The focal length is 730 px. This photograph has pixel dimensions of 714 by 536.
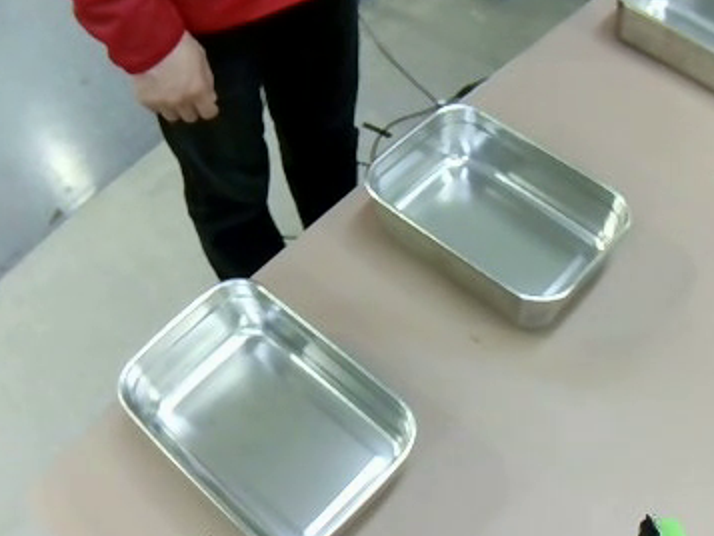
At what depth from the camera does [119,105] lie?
2081 millimetres

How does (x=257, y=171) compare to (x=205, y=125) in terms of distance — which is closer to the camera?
(x=205, y=125)

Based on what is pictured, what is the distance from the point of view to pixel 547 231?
58.1 cm

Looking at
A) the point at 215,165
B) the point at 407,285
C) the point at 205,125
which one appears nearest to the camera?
the point at 407,285

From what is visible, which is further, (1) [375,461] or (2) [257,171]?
(2) [257,171]

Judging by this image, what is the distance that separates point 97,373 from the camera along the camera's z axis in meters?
1.579

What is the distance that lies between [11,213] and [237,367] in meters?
1.637

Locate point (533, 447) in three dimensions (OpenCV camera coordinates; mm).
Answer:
(122, 122, 479)

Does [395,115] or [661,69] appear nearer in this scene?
[661,69]

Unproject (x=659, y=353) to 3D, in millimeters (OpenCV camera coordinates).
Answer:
(227, 60, 512)

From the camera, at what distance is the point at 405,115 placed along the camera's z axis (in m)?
1.939

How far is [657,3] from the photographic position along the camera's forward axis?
2.431 ft

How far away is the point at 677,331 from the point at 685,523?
0.499 ft

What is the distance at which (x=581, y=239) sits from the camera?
0.573 m

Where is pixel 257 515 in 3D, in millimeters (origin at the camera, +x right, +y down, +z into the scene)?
(-68, 164, 464)

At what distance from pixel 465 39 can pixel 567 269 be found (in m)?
1.698

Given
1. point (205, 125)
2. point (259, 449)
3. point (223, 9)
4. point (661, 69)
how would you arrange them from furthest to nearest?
1. point (205, 125)
2. point (223, 9)
3. point (661, 69)
4. point (259, 449)

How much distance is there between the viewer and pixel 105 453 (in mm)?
501

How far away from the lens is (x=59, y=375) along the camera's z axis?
5.198 feet

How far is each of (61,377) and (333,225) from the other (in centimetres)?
121.7

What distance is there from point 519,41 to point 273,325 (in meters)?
1.806

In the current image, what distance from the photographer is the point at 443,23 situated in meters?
2.156

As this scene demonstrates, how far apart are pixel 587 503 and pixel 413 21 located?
1958 millimetres
